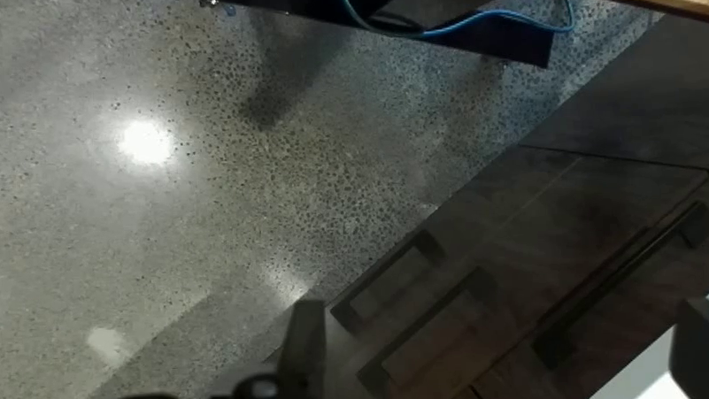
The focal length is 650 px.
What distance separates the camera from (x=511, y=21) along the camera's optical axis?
125.4cm

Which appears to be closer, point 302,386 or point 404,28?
point 302,386

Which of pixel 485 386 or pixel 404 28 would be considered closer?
pixel 485 386

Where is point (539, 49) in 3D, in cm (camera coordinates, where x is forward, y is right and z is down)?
(127.3, 36.1, -29.2)

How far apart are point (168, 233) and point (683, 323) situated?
1217 mm

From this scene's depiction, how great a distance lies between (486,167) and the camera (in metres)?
1.25

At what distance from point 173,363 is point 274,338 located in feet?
0.69

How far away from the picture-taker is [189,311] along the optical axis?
4.301ft

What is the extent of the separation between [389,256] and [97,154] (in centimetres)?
57.8

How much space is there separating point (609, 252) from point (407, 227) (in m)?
0.67

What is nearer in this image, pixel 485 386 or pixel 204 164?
pixel 485 386

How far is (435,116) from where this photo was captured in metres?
1.32

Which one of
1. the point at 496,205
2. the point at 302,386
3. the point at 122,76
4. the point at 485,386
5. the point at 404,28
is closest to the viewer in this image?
the point at 302,386

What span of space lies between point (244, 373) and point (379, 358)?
55.8 centimetres

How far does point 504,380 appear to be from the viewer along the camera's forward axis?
64.0 cm

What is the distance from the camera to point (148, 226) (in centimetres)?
127.7

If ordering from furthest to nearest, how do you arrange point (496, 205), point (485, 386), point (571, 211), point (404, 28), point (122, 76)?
point (122, 76) → point (404, 28) → point (496, 205) → point (571, 211) → point (485, 386)

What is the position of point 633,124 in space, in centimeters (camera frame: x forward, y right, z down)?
(93.9, 40.6, -10.9)

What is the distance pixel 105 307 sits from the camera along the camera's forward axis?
1289 mm

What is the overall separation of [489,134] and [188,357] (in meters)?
0.77

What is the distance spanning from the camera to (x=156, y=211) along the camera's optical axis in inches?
50.17

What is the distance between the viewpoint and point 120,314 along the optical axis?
1294 mm

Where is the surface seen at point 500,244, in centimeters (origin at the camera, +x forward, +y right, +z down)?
(90.7, 20.6, 6.4)
